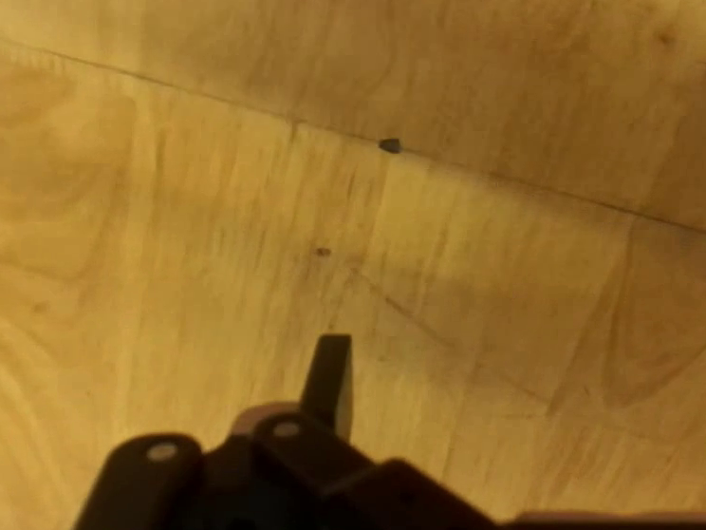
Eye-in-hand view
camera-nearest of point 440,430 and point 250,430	Point 250,430
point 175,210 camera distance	0.226 metres
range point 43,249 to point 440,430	0.150 metres
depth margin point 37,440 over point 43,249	0.041 metres
